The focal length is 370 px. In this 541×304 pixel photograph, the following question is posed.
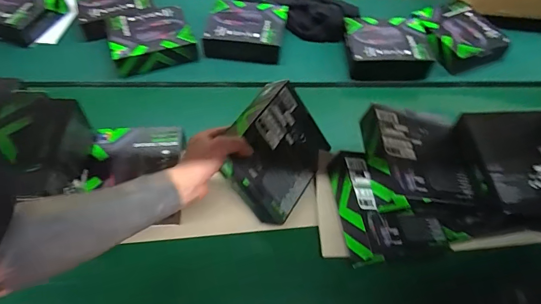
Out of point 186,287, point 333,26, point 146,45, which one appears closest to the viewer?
point 186,287

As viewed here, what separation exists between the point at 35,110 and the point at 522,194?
0.735 meters

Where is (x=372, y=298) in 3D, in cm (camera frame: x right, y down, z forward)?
(16.0, 23.1, 58.6)

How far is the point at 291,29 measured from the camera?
918 mm

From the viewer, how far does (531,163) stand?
0.555 meters

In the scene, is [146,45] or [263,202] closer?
[263,202]

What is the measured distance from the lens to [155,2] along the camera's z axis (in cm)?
95.0

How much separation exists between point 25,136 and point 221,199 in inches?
12.60

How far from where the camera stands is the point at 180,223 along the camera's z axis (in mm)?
654

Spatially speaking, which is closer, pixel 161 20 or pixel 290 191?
pixel 290 191

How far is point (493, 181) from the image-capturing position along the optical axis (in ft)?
1.766

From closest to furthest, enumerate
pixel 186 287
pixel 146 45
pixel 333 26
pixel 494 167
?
pixel 494 167 < pixel 186 287 < pixel 146 45 < pixel 333 26

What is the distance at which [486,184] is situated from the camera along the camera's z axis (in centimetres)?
54.9

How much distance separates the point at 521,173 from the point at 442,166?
0.107 meters

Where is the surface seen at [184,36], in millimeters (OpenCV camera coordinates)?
(-192, -259, 836)

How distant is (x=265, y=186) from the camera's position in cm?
56.9

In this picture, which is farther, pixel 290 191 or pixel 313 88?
pixel 313 88

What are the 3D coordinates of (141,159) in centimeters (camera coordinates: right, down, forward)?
(-23.1, 1.3, 66.5)

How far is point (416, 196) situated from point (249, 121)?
27.2 cm

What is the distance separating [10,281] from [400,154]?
0.529m

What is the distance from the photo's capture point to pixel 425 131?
648mm

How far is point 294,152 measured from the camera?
612 mm

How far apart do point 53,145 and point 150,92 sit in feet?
1.072
